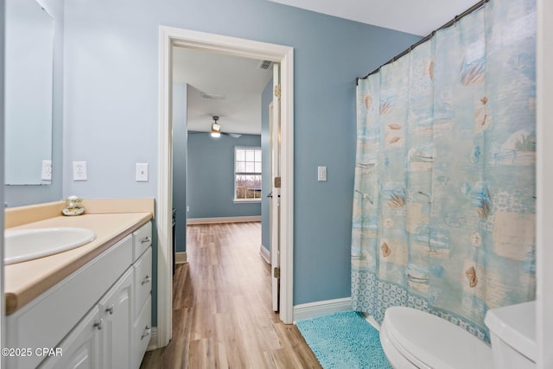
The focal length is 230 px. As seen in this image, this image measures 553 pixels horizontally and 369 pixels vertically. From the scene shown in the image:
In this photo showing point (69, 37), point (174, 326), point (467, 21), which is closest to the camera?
point (467, 21)

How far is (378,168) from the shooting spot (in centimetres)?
161

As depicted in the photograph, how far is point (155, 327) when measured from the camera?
150 centimetres

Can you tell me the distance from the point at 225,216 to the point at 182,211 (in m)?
3.11

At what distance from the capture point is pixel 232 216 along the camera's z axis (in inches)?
247

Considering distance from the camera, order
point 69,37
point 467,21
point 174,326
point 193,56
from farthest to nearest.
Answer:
point 193,56
point 174,326
point 69,37
point 467,21

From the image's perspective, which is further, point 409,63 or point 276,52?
point 276,52

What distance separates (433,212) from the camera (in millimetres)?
1241

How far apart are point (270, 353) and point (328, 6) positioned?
2449mm

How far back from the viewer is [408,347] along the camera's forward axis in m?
0.86

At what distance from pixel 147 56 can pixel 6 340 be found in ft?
5.16

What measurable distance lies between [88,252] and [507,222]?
1489mm

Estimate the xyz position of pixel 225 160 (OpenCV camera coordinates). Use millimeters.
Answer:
(-1390, -654, 6223)

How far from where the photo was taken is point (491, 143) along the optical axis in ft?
3.19

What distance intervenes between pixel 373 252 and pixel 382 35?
5.91 feet

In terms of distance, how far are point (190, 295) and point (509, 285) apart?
224 cm

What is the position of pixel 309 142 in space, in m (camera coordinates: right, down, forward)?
(0.26, -0.33, 1.77)

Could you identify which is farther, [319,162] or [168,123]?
[319,162]

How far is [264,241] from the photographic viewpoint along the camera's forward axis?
335 cm

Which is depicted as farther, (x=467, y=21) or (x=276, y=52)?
(x=276, y=52)

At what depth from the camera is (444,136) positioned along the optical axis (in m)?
1.18

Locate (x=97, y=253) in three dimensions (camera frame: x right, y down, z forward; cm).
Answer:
(-57, 22, 74)

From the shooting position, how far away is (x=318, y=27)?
5.87ft
